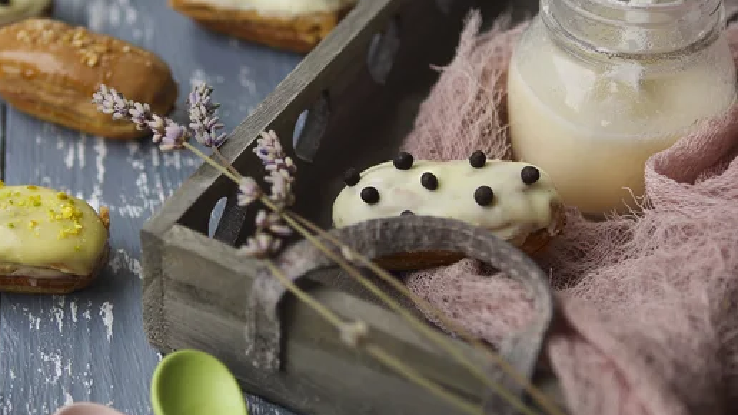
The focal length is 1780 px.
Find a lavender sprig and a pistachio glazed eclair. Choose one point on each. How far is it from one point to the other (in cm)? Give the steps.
Lavender sprig: pixel (276, 196), depth ≈ 58.9 cm
Pistachio glazed eclair: pixel (3, 239), depth ≈ 63.8 cm
Gap in the image plane ≈ 10.0 cm
Depth gap = 63.8 - 58.9 = 4.9 cm
Total distance = sqrt(gap in the image plane^2 + depth gap^2) = sqrt(10.0^2 + 4.9^2) = 11.1 cm
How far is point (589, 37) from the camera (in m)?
0.632
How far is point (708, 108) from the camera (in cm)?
63.5
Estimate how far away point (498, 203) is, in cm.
61.4
